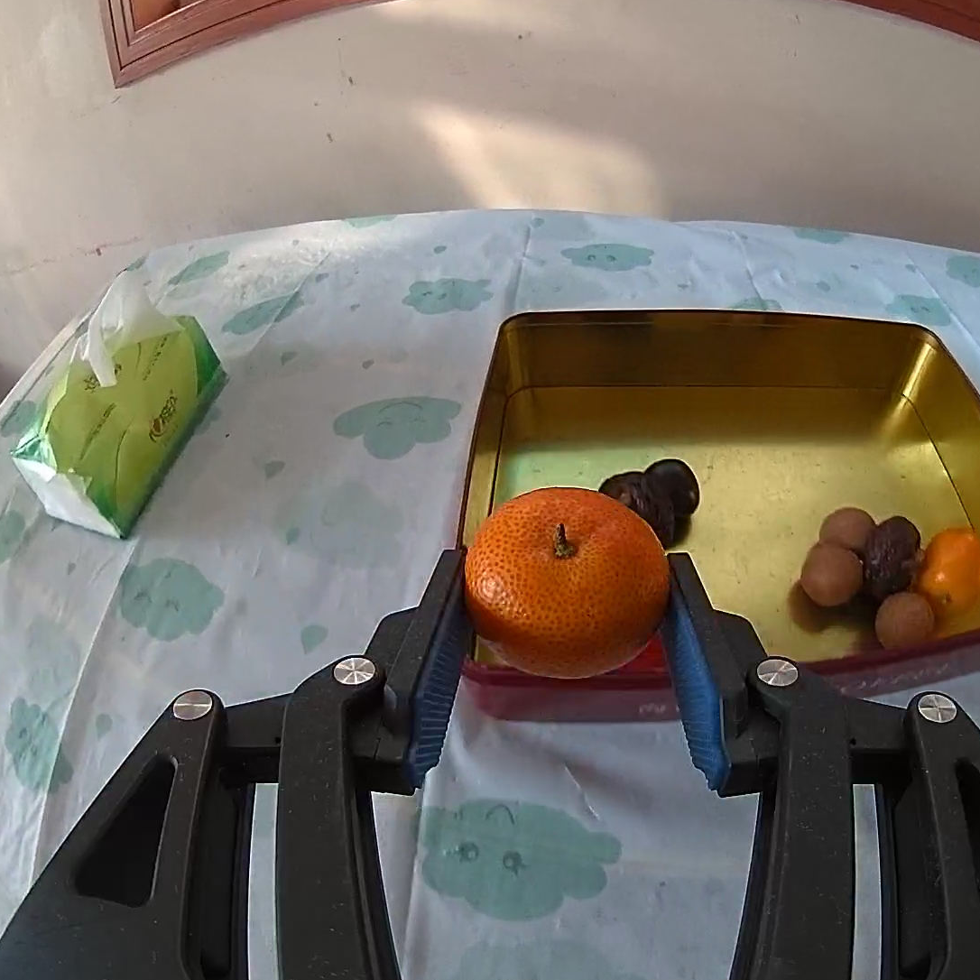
To push the orange near [568, 577] toward the green tissue pack near [142, 377], should I put my hand on the left or right side of the orange near [568, 577], as seen from the camera?

right

Trimming the image upward from its lower edge, which of the green tissue pack near [142, 377] or the orange near [568, 577] is the first to be trimmed off?

the orange

If an ultrasonic sensor beside the lens pinged both, which echo would return last: the green tissue pack near [142, 377] or the orange near [568, 577]?

the green tissue pack

Assuming grippers parked at each side edge of the image and the closer one picks things up, will the left gripper pick up the green tissue pack near [142, 377]?

yes

Nudging the wrinkled dark fruit near [673, 479] so it sits further from the image's vertical centre line means moving it which way, right or left?

right

